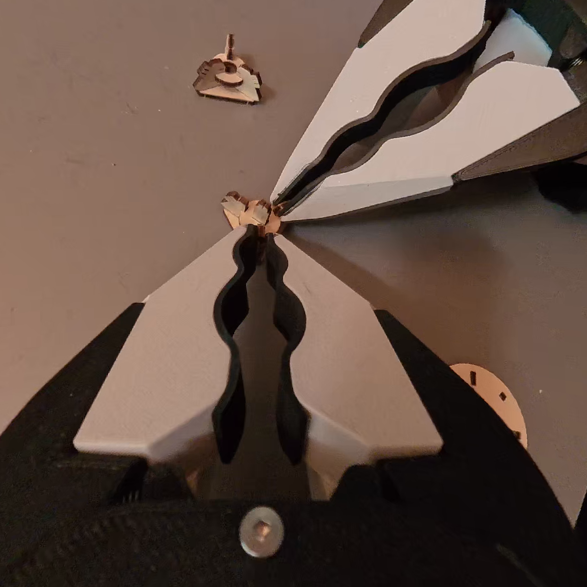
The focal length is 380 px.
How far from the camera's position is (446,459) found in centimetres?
6.7

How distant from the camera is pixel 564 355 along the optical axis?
20.2 centimetres

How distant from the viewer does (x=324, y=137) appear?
0.458 feet

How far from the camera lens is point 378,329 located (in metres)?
0.09

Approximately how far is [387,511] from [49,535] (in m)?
0.05

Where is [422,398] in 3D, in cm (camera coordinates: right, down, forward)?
(2.4, 2.0, 7.6)

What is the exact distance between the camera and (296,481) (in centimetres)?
14.6

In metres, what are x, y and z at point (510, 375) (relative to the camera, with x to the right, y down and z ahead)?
(0.101, 0.037, 0.189)

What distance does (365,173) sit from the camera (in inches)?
5.38

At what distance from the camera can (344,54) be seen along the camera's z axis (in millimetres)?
212

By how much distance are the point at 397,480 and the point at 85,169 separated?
15.6cm

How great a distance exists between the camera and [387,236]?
18.8 centimetres

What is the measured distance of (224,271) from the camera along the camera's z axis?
0.11 metres

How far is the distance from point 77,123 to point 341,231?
12.5cm

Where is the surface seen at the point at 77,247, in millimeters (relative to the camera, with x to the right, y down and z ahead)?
(-84, -18, 141)

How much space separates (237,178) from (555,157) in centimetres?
11.8

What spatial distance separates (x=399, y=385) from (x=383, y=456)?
1.6cm
